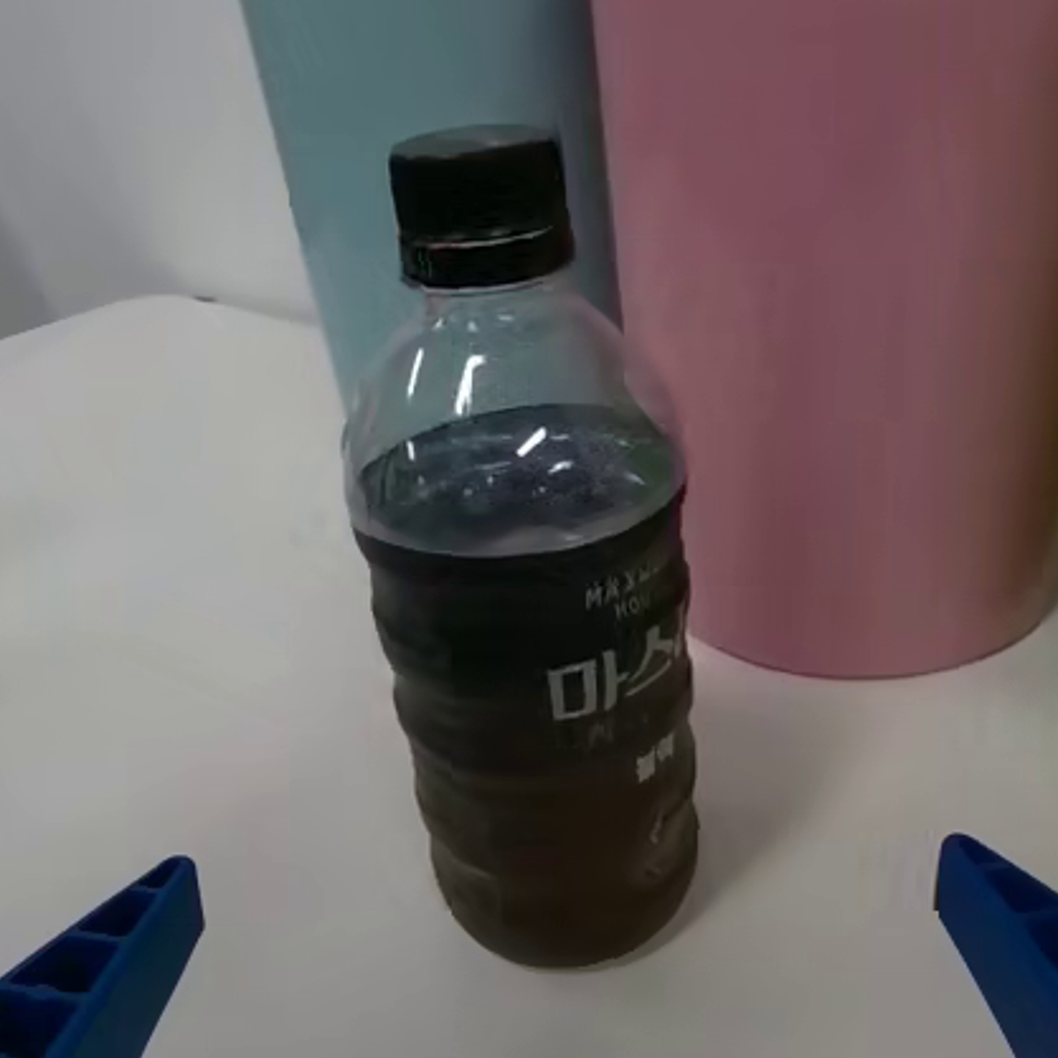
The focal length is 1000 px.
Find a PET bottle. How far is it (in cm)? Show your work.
Position in the image: (536, 589)
Endpoints: (370, 582), (681, 509)
Span in the image = √((681 - 370)² + (582 - 509)²) = 319 px
Real span ≈ 6.2 cm
Distance from the camera = focal length × real span / span in the image = 1000 × 6.2 / 319 = 19.4 cm
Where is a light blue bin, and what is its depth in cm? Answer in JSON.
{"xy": [394, 102], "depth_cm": 32.5}
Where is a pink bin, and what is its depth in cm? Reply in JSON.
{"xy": [894, 257], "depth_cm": 24.5}
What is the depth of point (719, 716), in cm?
31.4
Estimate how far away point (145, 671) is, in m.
0.370
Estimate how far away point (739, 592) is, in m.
0.318
